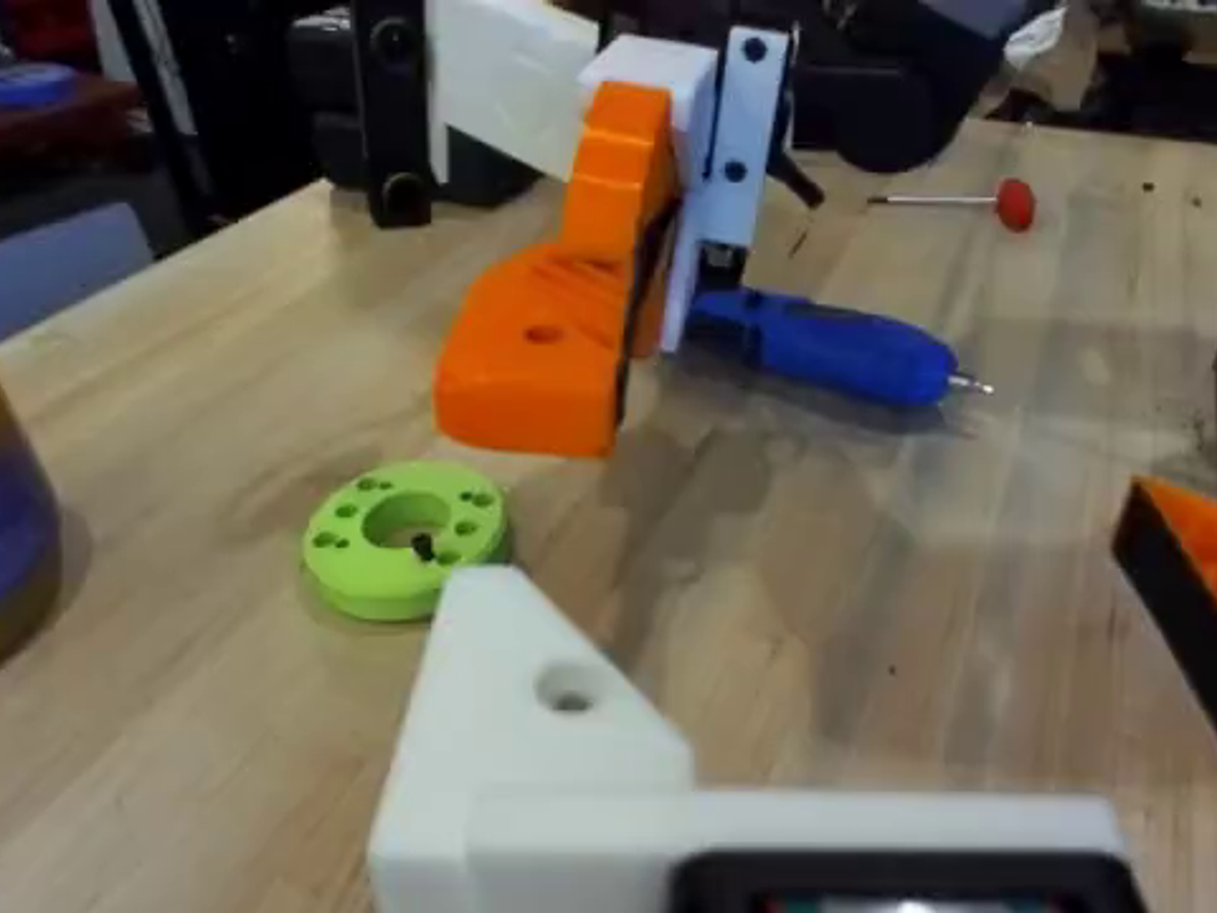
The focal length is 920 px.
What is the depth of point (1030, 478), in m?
0.456
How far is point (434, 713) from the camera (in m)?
0.126
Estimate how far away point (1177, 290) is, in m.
0.614
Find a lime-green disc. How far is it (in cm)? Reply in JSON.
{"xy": [371, 556], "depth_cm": 38.5}
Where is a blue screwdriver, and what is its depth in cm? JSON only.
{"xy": [865, 356], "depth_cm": 48.3}
